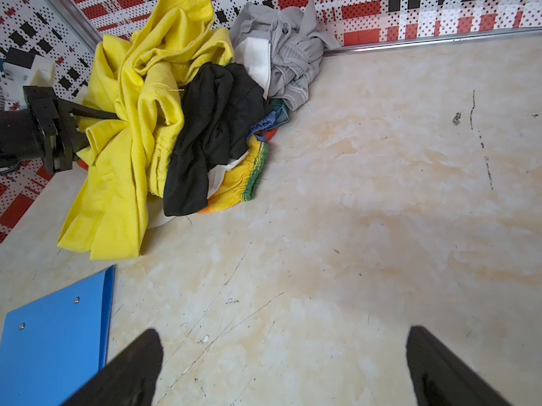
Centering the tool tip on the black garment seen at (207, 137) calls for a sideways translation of 0.099 m left.
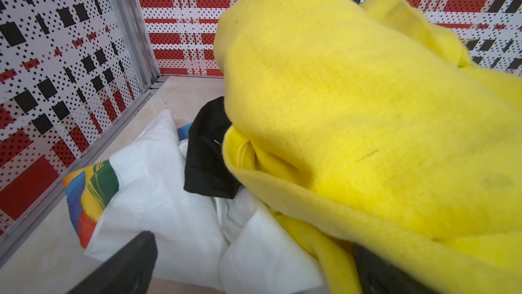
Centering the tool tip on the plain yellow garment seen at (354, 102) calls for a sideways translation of 0.049 m right.
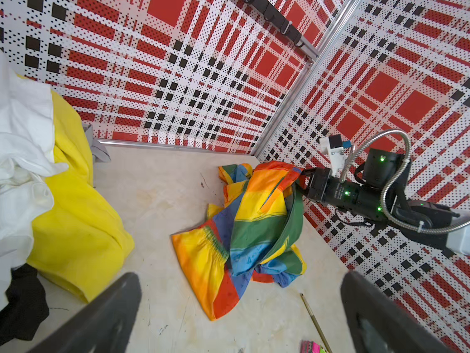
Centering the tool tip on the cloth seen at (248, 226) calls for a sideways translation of 0.023 m right.
